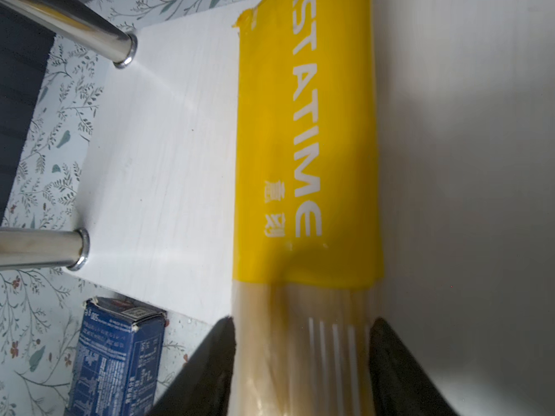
In normalised coordinates running from -1 at the left edge to +1 at the right edge, is the box near (115, 375)'s horizontal coordinate negative or positive?
Answer: negative
Because of the box near (115, 375), which side of the frame is the risky lane, left or right?
Answer: left
